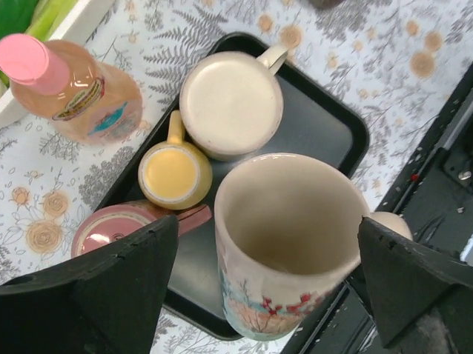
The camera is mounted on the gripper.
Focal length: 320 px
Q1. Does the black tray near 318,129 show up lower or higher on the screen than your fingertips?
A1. In the frame, the black tray near 318,129 appears higher than the fingertips.

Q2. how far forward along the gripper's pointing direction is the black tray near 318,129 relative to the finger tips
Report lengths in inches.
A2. Estimated 10.1 inches.

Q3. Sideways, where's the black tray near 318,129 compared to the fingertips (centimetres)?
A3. About 6.8 centimetres right.

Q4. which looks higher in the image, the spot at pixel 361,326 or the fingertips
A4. The fingertips are higher in the image.

